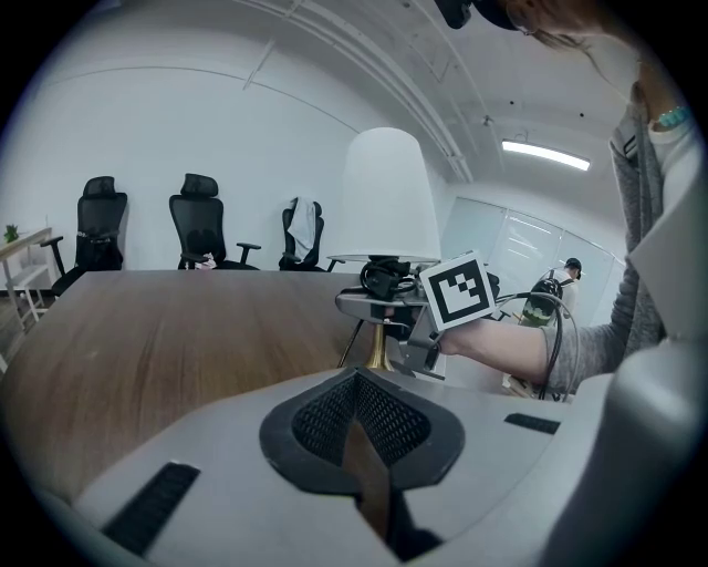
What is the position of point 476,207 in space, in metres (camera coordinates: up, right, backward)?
(1.551, 2.414, -2.674)

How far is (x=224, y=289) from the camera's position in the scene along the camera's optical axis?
0.414 metres

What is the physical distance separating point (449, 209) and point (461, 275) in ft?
12.682

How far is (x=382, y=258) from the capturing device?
8.45 inches

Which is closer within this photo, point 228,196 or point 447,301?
point 447,301

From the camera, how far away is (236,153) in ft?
3.510

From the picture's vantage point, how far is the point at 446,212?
10.250 feet

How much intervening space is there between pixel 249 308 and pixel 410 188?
42.6cm

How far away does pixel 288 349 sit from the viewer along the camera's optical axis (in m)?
0.312

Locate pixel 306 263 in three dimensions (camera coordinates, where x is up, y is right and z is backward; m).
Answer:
(0.265, -0.517, -1.832)

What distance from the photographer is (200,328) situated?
10.40 inches

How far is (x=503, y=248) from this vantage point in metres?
2.365

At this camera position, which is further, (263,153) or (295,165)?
(295,165)

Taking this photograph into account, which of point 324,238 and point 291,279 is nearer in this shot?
point 291,279

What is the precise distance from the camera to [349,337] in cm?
41.2

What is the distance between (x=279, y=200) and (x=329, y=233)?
2.250ft

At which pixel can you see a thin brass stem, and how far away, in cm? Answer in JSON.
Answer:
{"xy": [378, 348], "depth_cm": 23.1}

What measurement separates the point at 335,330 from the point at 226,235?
5.209 ft
